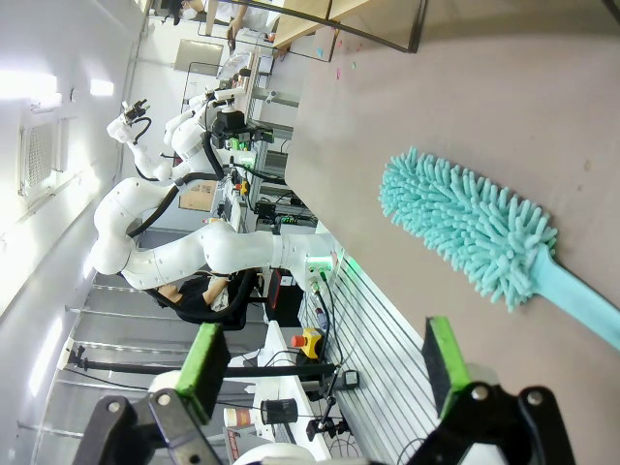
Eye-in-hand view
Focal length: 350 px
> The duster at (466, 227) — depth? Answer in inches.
Around 14.0 in.
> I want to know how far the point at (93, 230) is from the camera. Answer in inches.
Around 183.7 in.
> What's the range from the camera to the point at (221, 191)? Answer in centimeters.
Around 350.8 cm.
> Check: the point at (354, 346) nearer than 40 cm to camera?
No.
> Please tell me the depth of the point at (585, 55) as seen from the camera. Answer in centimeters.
Around 23.2 cm.
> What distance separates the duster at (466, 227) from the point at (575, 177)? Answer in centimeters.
Around 13.4 cm.
